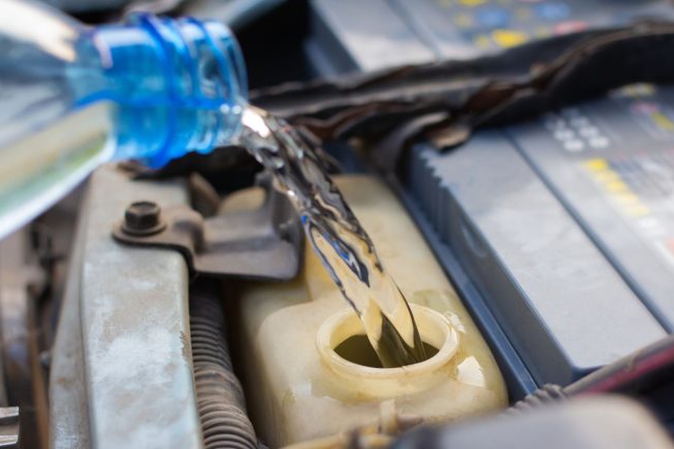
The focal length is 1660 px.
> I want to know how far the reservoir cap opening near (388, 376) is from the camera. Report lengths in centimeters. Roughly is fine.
44
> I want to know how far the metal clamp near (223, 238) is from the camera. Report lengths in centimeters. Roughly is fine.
52
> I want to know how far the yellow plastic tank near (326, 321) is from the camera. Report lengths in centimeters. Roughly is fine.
46
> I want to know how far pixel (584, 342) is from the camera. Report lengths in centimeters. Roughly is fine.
44
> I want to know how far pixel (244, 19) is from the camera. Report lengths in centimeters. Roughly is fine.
67
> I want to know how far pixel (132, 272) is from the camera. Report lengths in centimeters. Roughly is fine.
49
